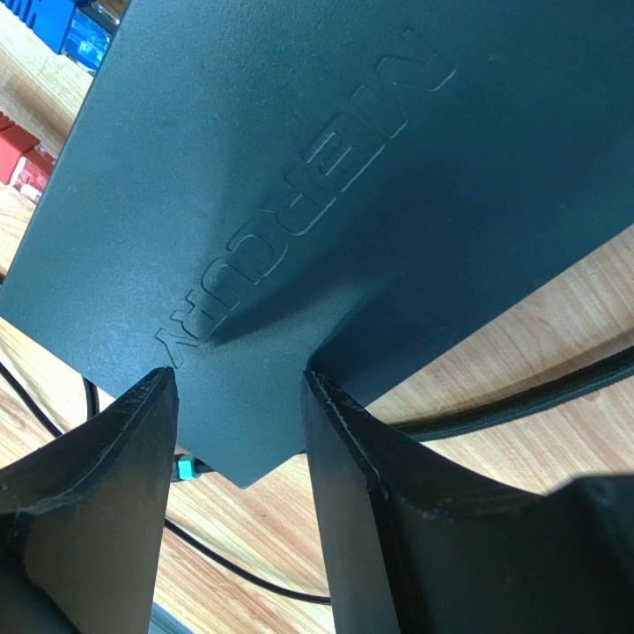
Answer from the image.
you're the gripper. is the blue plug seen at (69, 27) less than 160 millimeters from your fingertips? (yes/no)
yes

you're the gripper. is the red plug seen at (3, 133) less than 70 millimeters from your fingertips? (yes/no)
no

